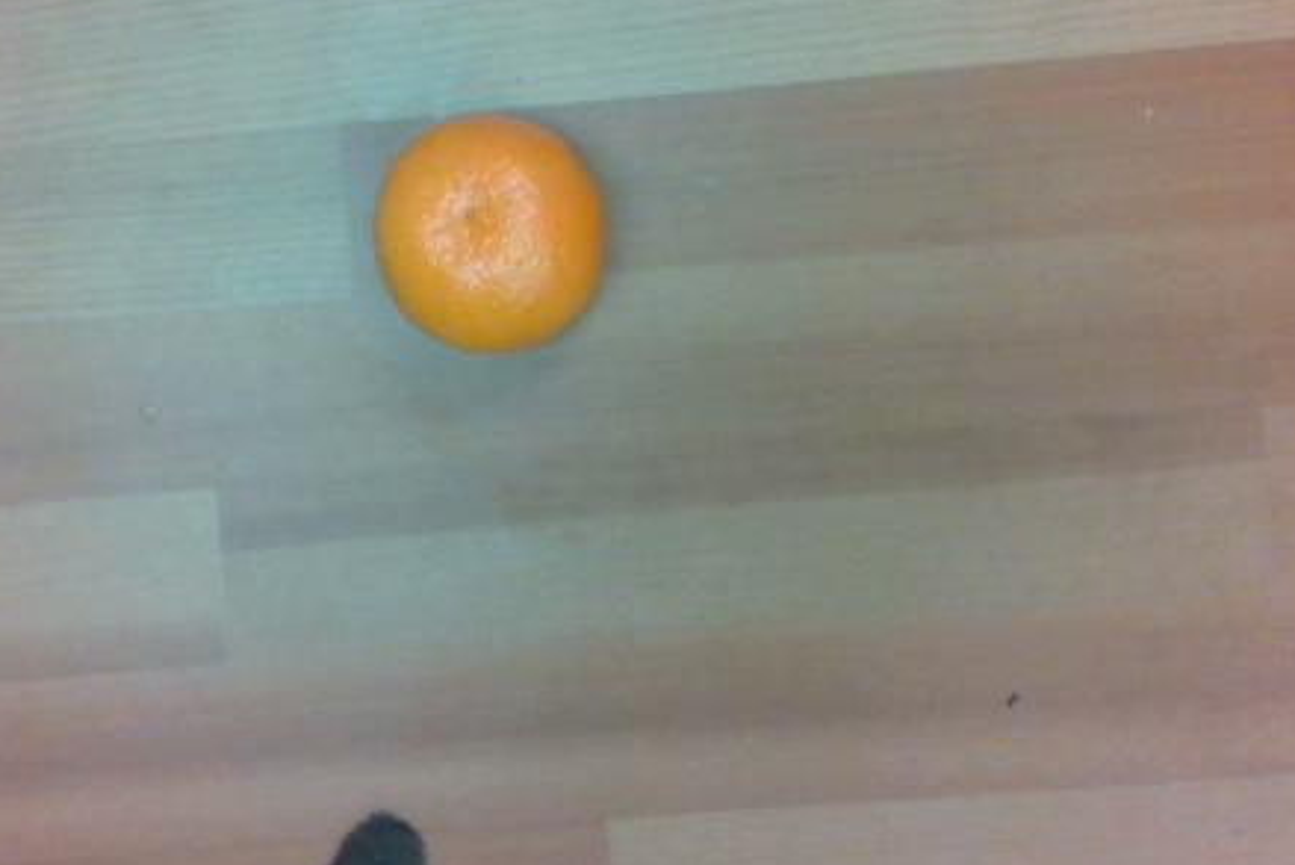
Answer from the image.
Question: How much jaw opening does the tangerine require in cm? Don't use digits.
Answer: five centimetres

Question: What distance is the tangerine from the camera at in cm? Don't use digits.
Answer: thirty-seven centimetres

